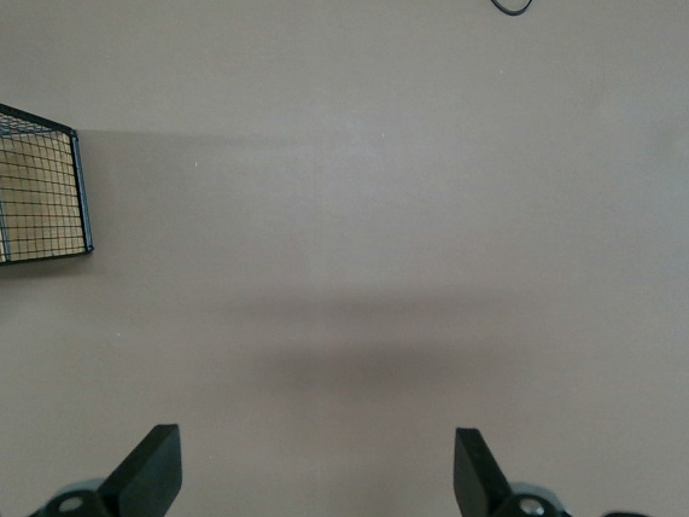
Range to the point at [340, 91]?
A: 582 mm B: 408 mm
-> A
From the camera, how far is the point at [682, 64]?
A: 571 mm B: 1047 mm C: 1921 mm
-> A
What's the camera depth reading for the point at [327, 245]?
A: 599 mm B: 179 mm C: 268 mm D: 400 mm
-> A
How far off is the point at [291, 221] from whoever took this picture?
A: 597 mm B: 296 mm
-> A
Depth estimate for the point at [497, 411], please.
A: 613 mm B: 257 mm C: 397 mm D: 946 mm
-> A
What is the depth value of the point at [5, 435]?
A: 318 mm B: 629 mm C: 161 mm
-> B
